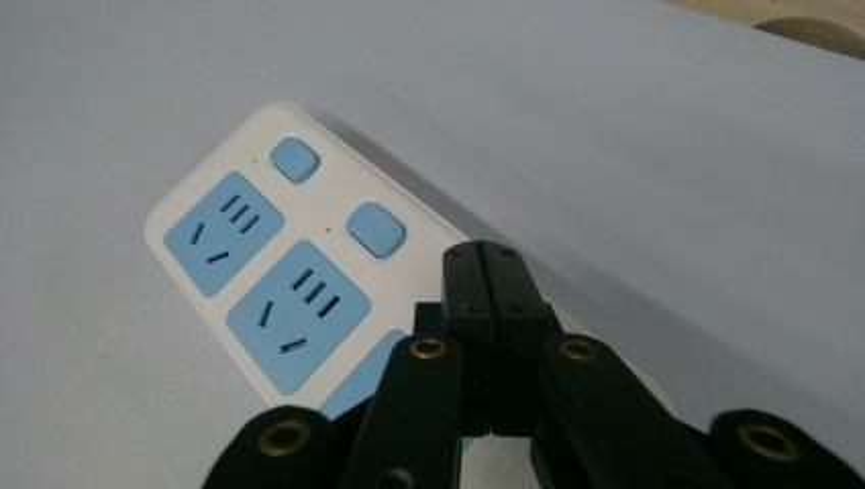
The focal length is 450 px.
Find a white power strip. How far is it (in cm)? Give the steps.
Location: (298, 245)
Edge pixels: (226, 347), (367, 163)
Apparent size = √((367 - 226)² + (347 - 163)²) = 232 px
Physical size ≈ 6.9 cm
Depth = focal length · physical size / apparent size = 450 · 6.9 / 232 = 13.4 cm
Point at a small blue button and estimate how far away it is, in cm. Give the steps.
Location: (376, 229)
Edge pixels: (362, 243), (391, 215)
Apparent size = √((391 - 362)² + (243 - 215)²) = 40 px
Physical size ≈ 1.2 cm
Depth = focal length · physical size / apparent size = 450 · 1.2 / 40 = 13.5 cm
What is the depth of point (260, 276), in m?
0.134
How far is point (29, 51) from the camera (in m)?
0.271
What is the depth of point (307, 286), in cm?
12.9
